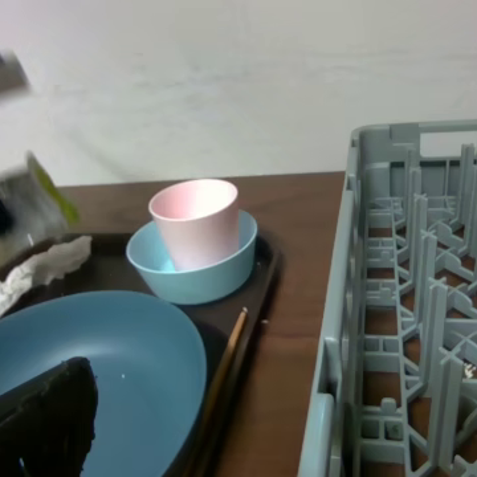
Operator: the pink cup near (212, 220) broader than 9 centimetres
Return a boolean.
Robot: False
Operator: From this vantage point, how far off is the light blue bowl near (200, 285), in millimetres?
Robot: I'd estimate 360 millimetres.
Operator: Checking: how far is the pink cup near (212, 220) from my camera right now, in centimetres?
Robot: Estimated at 34.5 centimetres.
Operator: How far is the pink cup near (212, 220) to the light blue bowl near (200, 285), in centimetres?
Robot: approx 5.7 centimetres
